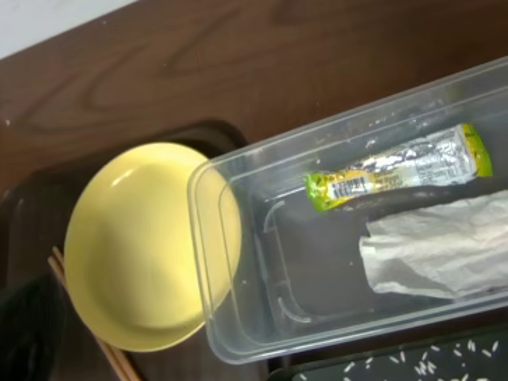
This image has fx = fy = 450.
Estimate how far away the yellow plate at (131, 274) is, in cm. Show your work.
Real size ≈ 18.5 cm
Edges: (132, 350), (136, 148)
Size in the image = √((136 - 132)² + (350 - 148)²) = 202 px
Distance from the camera = focal length · real size / size in the image = 450 · 18.5 / 202 = 41.2 cm
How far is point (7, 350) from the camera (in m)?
0.08
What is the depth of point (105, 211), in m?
0.46
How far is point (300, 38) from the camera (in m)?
0.44
